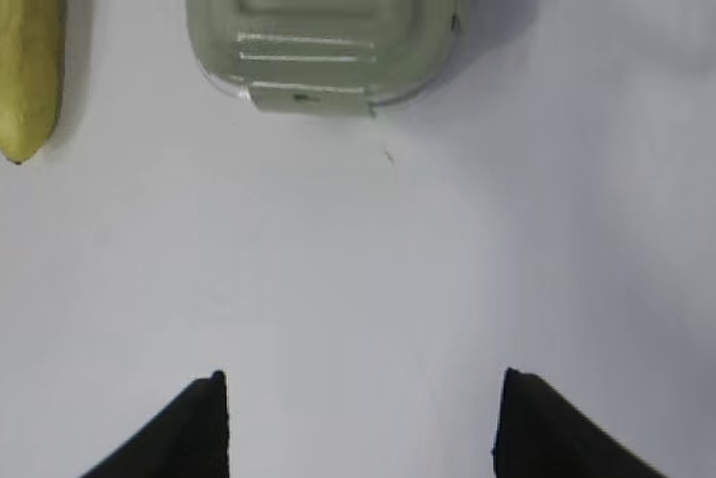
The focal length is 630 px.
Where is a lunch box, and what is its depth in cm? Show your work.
Location: (319, 45)
Edge pixels: (196, 58), (449, 58)
Apparent size = 449 - 196 = 253 px
Actual size ~ 9.4 cm
Depth = focal length * actual size / apparent size = 630 * 9.4 / 253 = 23.4 cm
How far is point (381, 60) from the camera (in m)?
0.22
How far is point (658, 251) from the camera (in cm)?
25.3
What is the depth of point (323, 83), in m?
0.23
